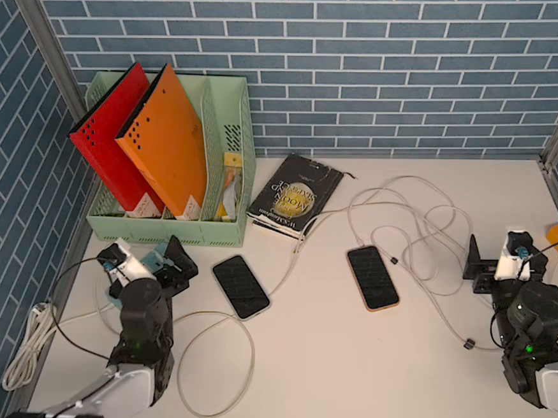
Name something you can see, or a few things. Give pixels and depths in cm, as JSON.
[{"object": "orange folder", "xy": [169, 137], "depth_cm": 100.5}, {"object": "red folder", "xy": [93, 137], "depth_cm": 87.6}]
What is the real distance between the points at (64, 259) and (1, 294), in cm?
23.6
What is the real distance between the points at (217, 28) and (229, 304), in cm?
57.7
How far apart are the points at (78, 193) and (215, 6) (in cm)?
57.5
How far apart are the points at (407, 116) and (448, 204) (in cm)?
24.1
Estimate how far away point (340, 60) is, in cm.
104.9
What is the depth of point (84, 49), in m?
1.02
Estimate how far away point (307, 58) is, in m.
1.04
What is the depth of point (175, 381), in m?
0.87
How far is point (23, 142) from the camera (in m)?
0.92
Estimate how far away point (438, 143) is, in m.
1.25
